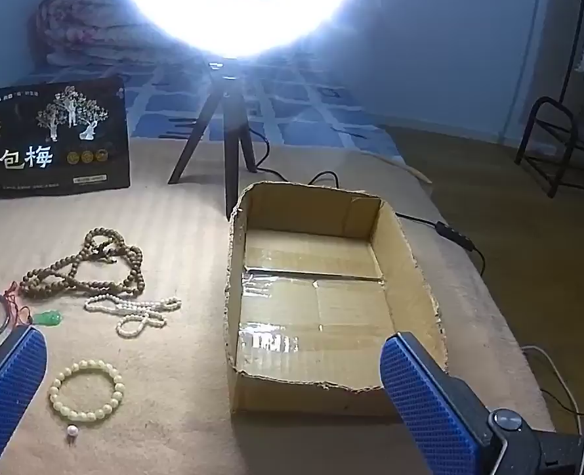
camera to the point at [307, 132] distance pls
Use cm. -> 81.0
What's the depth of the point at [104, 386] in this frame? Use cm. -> 28.9
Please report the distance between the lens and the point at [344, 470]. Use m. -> 0.273
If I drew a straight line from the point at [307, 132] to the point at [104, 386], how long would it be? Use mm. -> 647
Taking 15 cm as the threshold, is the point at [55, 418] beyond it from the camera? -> Yes.
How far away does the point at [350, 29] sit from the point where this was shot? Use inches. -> 61.9
